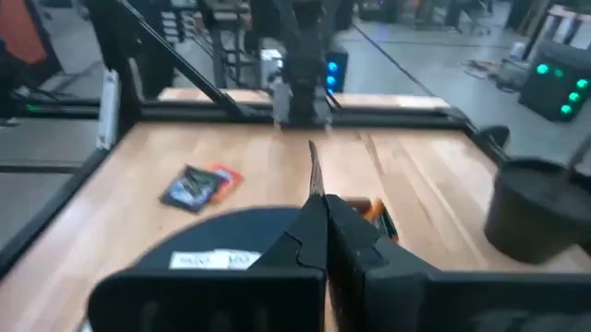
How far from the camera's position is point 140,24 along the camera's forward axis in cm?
52.5

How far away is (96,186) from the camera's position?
454 mm

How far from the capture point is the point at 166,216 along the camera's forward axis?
1.346ft

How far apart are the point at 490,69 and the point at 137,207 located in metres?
4.36

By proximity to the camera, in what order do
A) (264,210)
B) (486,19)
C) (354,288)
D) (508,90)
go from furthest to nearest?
(486,19) > (508,90) > (264,210) > (354,288)

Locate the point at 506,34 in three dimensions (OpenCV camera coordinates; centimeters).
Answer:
(306.3, -186.2, 428.1)

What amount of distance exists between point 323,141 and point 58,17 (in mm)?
5315

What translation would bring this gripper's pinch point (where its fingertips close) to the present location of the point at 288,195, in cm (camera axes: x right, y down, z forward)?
(-1.8, 3.0, 35.1)

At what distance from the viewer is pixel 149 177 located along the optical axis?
1.569ft

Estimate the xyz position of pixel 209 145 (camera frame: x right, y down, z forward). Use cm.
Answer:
(-15.9, -3.5, 56.5)

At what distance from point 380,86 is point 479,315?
3.33m

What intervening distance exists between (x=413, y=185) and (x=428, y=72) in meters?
3.64

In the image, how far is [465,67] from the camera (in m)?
3.85

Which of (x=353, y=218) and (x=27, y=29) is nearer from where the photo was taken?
(x=353, y=218)

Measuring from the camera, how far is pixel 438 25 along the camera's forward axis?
15.909ft

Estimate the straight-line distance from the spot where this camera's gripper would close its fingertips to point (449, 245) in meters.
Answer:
0.36

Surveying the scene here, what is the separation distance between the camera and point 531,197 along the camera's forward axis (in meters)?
0.33

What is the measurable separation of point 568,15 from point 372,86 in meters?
1.88

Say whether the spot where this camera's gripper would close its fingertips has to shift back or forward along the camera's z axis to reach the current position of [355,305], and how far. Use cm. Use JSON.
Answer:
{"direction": "back", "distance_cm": 4.0}

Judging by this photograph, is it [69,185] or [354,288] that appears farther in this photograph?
[69,185]

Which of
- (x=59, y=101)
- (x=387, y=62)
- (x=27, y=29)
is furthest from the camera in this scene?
(x=387, y=62)

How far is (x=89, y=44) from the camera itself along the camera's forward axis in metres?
3.42

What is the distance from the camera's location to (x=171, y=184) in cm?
46.5

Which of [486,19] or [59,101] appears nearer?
[59,101]

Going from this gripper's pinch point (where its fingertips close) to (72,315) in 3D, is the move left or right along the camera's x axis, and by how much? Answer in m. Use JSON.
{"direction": "left", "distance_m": 0.229}

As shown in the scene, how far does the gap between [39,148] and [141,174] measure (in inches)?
68.25

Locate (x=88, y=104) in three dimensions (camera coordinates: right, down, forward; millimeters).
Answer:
(-433, -125, 628)
